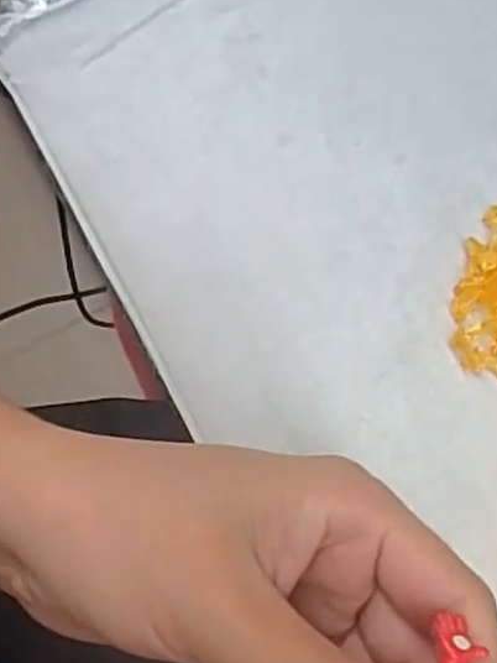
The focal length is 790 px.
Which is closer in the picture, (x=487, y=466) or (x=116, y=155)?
(x=487, y=466)

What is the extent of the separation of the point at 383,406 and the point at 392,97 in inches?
4.23

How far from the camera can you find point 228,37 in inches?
11.58

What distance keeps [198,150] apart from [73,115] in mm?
43

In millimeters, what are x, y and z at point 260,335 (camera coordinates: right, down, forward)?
(5, 2, 253)

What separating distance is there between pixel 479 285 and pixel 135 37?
14.5cm

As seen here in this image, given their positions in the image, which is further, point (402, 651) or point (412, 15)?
point (412, 15)

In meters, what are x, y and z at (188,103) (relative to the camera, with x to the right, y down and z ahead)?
(-0.018, -0.074, 0.287)

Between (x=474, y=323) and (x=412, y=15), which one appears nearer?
(x=474, y=323)

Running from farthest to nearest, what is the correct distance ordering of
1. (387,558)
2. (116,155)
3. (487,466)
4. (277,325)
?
(116,155) > (277,325) > (487,466) > (387,558)

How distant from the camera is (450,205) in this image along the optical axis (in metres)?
0.26

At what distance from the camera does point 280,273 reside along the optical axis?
25.9 cm

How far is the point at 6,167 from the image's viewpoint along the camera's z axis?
1355 millimetres

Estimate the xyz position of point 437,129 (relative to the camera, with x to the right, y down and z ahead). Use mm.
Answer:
(64, -66, 271)

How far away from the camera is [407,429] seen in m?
0.23

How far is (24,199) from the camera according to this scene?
1382 mm

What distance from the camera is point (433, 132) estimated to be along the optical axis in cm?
27.1

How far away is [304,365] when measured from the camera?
247mm

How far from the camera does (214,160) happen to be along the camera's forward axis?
28.0 centimetres

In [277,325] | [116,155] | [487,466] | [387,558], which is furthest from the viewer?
[116,155]

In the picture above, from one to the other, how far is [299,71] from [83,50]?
2.86 inches

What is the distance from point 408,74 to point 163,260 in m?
0.10
